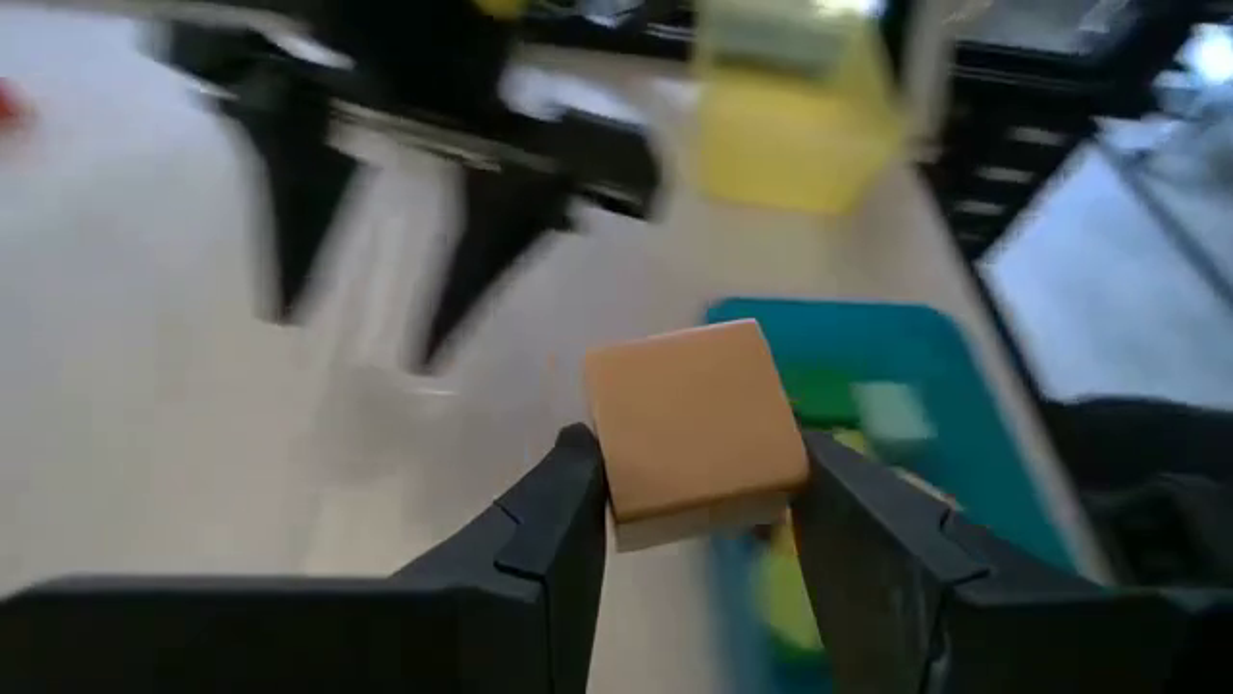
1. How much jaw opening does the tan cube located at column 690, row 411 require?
2.9 cm
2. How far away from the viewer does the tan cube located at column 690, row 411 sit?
9.7 cm
